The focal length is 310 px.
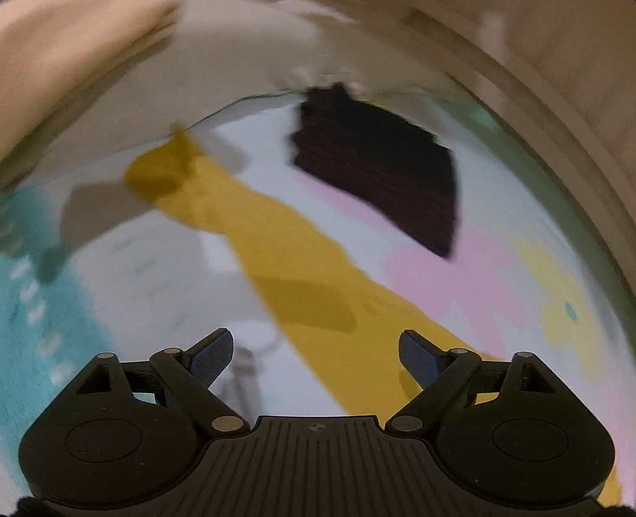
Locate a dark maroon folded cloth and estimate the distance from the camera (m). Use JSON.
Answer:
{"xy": [381, 166], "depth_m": 0.298}

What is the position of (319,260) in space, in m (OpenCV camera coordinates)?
(0.001, 0.001, 0.212)

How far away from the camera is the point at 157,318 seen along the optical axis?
14.4cm

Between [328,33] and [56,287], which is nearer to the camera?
[56,287]

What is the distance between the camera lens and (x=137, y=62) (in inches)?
5.52

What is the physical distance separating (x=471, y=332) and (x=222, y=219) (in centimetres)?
22.5

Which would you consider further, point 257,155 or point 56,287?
point 257,155

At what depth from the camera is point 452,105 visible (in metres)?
0.671

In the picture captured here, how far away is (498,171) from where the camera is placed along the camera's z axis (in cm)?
53.0

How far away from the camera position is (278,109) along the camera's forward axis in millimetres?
307

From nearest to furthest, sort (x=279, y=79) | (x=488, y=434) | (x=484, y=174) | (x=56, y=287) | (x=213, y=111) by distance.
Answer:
(x=488, y=434), (x=56, y=287), (x=213, y=111), (x=279, y=79), (x=484, y=174)

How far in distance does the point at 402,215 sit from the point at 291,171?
0.107 metres

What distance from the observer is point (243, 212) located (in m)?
0.204

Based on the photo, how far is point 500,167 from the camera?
556 mm

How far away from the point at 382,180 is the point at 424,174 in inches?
3.46

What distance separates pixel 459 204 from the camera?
360 mm

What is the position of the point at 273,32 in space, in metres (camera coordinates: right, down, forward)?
(-0.045, -0.233, 0.248)

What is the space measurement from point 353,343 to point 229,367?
0.250ft
